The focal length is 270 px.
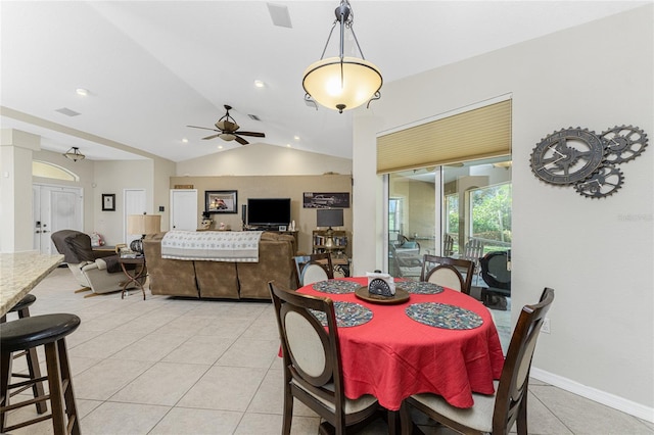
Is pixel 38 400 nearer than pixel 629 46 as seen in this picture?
Yes

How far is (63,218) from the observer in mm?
7000

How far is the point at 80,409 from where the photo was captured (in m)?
1.82

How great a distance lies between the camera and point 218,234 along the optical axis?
12.4ft

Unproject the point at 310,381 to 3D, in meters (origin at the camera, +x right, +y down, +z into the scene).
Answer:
(-0.08, 0.80, 1.33)

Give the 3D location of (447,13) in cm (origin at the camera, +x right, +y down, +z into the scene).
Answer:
(93, -158, 212)

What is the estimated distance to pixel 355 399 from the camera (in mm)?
1248

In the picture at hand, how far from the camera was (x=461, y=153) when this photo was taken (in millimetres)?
2625

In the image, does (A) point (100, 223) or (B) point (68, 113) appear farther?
(A) point (100, 223)

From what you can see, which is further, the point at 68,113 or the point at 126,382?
the point at 68,113

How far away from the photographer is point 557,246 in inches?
82.2

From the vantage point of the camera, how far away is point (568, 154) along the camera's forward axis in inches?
79.1

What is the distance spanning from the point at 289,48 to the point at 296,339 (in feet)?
9.38

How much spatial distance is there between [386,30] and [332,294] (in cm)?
226

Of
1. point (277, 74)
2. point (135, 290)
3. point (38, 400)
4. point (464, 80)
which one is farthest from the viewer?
point (135, 290)

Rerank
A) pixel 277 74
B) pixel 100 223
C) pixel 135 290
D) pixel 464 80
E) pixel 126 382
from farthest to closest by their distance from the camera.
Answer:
pixel 100 223 → pixel 135 290 → pixel 277 74 → pixel 464 80 → pixel 126 382

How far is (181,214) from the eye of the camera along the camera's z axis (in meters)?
8.26

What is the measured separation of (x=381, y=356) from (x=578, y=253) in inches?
72.1

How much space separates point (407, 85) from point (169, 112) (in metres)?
4.78

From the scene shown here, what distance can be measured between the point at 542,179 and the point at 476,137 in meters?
0.66

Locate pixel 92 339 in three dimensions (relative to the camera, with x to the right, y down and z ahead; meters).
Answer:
(-2.41, 1.26, 2.82)

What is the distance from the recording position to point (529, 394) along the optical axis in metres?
1.98

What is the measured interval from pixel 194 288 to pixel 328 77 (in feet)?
11.7
